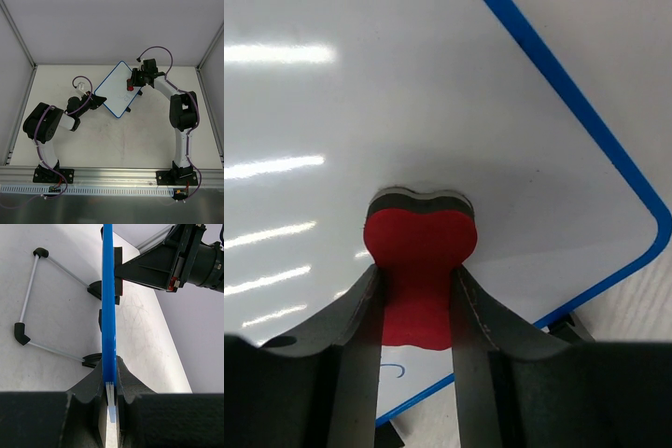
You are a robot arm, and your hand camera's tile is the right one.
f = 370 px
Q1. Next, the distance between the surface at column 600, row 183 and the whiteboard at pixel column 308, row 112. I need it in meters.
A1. 0.110 meters

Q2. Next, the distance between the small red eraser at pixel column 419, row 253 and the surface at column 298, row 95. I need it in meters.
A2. 0.067 meters

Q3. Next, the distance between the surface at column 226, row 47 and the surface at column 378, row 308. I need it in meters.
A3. 0.092 meters

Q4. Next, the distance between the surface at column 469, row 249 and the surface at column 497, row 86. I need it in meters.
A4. 0.056 meters

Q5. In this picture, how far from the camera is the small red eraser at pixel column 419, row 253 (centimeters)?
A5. 13.3 centimeters

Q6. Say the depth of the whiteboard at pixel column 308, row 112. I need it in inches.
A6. 4.6 inches

